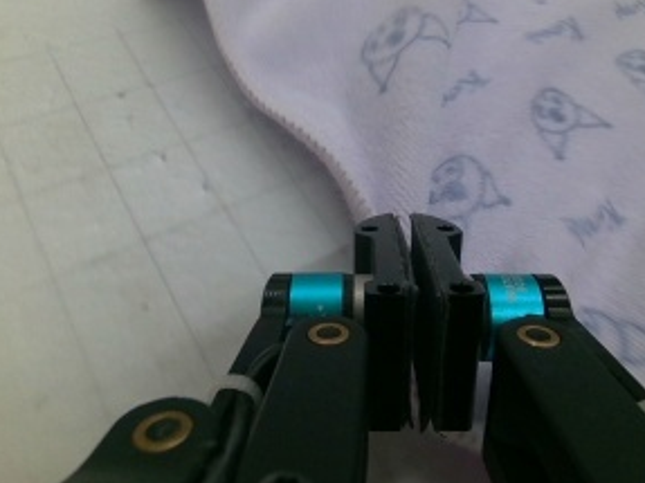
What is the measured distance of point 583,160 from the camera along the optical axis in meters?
0.134

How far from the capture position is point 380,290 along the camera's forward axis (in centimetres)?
7.8

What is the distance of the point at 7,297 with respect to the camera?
10.5 centimetres

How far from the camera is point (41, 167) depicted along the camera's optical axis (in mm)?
123

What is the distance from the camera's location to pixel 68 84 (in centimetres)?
13.8

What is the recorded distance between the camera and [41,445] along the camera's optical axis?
3.62 inches

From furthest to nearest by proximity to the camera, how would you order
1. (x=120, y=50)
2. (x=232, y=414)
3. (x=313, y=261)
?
1. (x=120, y=50)
2. (x=313, y=261)
3. (x=232, y=414)

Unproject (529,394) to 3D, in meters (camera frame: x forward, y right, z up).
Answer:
(0.060, 0.026, -0.019)

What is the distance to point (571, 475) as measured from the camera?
50mm

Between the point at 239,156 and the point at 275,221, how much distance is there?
0.023m

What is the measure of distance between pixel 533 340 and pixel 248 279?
65 millimetres

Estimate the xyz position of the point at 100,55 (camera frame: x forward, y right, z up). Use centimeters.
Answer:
(14.5, -6.5, 5.4)

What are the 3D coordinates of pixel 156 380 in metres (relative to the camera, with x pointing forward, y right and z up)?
(0.100, -0.033, -0.028)

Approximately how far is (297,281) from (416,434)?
37 millimetres

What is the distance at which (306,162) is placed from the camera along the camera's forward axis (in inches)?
4.80

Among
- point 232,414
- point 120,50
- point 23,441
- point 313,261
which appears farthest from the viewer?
point 120,50

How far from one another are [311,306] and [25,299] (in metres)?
0.065

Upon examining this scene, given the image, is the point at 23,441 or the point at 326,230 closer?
the point at 23,441

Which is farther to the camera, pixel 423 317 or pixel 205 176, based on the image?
pixel 205 176

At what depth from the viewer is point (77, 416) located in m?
0.095

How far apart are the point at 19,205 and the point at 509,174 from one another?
0.392ft

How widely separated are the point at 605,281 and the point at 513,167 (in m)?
0.038

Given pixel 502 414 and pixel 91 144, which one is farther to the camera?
pixel 91 144
